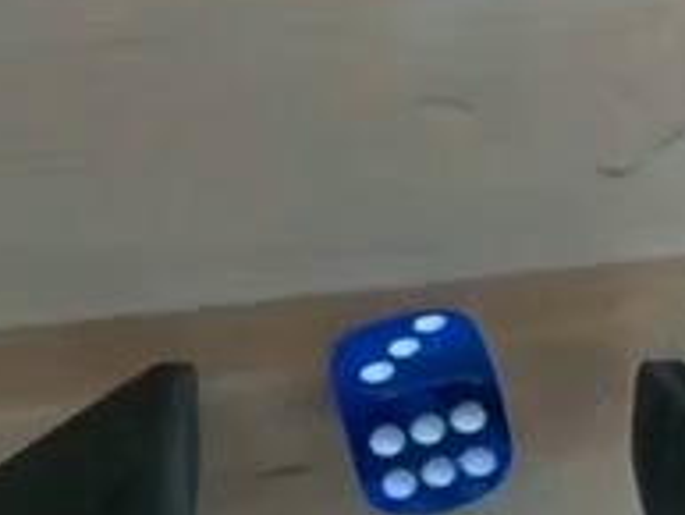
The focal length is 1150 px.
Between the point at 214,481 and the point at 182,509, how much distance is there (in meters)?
0.020

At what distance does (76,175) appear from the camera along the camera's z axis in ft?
0.332

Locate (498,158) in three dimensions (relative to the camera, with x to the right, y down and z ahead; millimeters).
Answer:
(14, -9, 105)

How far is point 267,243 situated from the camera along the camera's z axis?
10.6 cm

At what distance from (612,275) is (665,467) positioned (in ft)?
0.063

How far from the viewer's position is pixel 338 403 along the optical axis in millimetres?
103

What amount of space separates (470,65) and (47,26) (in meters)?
0.036

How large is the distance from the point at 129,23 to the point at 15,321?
3.0cm

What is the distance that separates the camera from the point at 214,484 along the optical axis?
116 mm

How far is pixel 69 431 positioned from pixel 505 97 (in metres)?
0.047

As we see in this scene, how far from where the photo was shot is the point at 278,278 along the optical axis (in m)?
0.108

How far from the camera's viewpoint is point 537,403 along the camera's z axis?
11.6 centimetres

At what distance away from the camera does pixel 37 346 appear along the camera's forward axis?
0.354 feet

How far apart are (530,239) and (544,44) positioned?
1.9 centimetres

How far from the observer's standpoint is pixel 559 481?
0.120m

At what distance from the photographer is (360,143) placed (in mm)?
103

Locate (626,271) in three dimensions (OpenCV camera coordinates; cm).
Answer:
(2.7, 0.1, 11.1)

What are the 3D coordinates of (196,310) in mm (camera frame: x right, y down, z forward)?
(-14, 5, 108)
